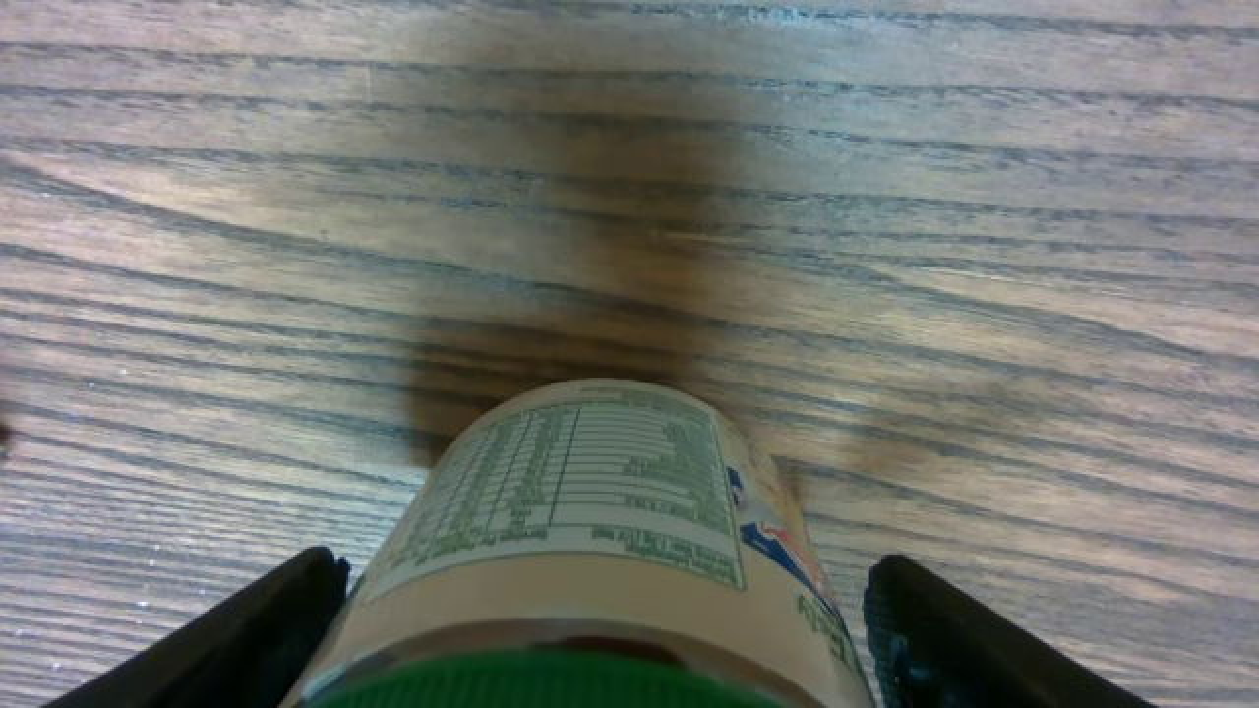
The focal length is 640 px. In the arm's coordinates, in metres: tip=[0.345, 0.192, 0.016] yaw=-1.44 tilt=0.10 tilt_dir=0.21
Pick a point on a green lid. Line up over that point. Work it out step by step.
Green lid: pixel (557, 679)
Spot straight below the gripper: (624, 504)
Error right in the image ≈ -0.004 m
Error up in the image ≈ 0.025 m, ignoring height (the point only appears below the landing spot because of the viewpoint)
Image right, in the arm's axes = (cos(yaw), sin(yaw)) = (cos(-1.44), sin(-1.44)) = (0.130, -0.991)
Image up, in the arm's axes = (-sin(yaw), cos(yaw)) = (0.991, 0.130)
Move = error right × image right + error up × image up = -0.004 × (0.130, -0.991) + 0.025 × (0.991, 0.130) = (0.024, 0.007) m
Goal = tip + move = (0.345, 0.192) + (0.024, 0.007) = (0.369, 0.199) m
Length of the move = √(0.024² + 0.007²) = 0.025 m
Lined up already (within 0.02 m)? 0.025 ≥ 0.02, so no
